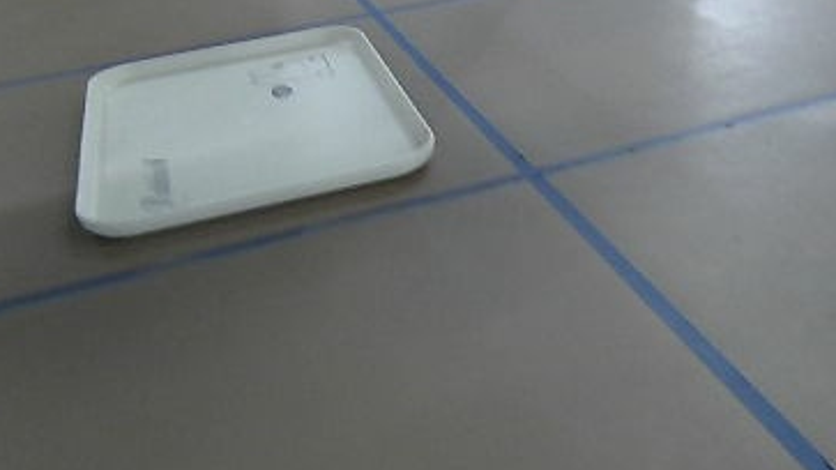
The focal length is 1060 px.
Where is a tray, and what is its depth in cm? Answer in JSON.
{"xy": [222, 130], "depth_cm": 76.5}
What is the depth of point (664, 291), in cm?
52.6
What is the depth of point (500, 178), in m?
0.658
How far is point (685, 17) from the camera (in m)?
0.900
